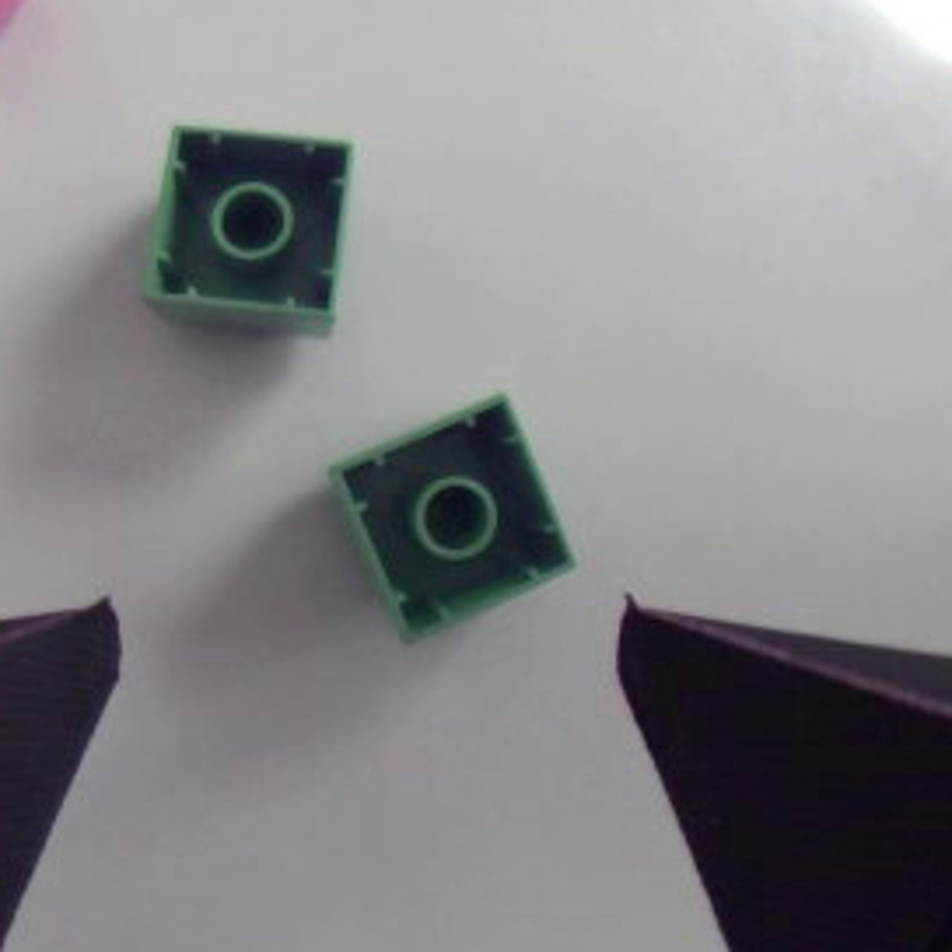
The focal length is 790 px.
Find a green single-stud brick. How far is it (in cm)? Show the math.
Pixel: (442, 495)
Edges: (365, 556), (541, 480)
Size in the image = √((541 - 365)² + (556 - 480)²) = 192 px
Physical size ≈ 3.2 cm
Depth = focal length · physical size / size in the image = 790 · 3.2 / 192 = 13.2 cm
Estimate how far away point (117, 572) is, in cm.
14.2
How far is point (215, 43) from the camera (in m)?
0.150
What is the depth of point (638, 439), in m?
0.153
